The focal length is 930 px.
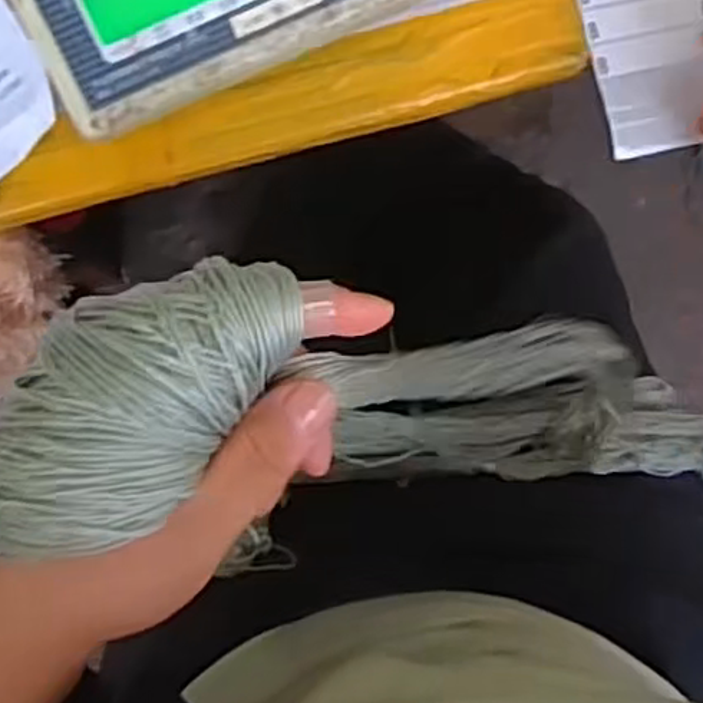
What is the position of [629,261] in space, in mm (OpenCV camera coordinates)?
(324, -105, 1086)

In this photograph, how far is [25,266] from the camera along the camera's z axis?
68.5 centimetres

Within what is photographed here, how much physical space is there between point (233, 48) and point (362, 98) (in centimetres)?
6.2

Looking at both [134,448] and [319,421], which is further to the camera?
[319,421]

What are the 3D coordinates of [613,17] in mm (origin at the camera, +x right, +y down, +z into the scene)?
(118, -150, 422)

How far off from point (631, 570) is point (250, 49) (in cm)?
33.5

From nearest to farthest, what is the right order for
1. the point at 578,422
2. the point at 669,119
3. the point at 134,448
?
the point at 134,448, the point at 669,119, the point at 578,422

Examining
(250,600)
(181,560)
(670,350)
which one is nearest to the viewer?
(181,560)

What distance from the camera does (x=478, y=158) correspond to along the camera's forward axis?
717mm

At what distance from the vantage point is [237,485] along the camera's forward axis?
10.37 inches

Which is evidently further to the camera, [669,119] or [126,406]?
[669,119]

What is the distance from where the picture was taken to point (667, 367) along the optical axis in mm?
1096

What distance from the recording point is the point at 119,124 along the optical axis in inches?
15.54

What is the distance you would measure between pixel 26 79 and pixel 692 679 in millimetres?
442

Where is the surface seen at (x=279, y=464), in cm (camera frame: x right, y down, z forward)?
(-2.1, 3.2, 26.7)

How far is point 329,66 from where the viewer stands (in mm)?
416

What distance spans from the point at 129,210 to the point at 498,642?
775 millimetres

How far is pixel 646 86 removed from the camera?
0.416m

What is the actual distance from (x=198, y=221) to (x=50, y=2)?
0.694 m

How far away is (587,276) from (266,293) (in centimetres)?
38.7

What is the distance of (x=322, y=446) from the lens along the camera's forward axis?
0.937ft

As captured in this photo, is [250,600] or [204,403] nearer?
[204,403]

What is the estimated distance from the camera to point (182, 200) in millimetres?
1065
